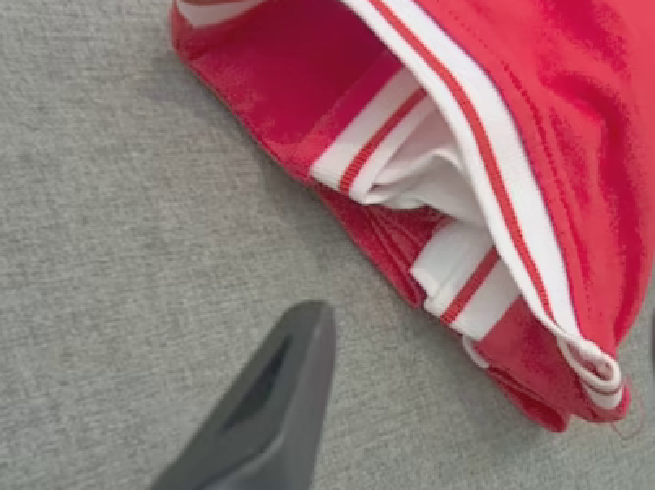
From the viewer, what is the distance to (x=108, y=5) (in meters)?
0.20

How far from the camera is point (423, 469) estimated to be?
19.3 cm

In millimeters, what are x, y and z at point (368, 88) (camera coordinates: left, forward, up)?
(-10, 191, 37)

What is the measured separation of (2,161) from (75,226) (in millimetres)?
18

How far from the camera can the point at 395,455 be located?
0.19 m

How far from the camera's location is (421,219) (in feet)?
0.66

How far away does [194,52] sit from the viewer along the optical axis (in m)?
0.20

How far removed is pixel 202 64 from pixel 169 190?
0.03 meters

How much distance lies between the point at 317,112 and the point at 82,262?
0.211 feet

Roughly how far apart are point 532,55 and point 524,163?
0.03m

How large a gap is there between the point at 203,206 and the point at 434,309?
6.1cm

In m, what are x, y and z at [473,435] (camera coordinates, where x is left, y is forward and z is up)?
(-0.038, 0.204, -0.050)

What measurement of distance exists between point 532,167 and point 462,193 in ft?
0.06

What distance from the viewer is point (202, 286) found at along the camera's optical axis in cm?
17.9

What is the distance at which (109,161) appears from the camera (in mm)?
180

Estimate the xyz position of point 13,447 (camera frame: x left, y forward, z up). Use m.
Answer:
(0.056, 0.152, -0.037)

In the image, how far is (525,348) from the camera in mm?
195

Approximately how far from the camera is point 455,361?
0.679 ft
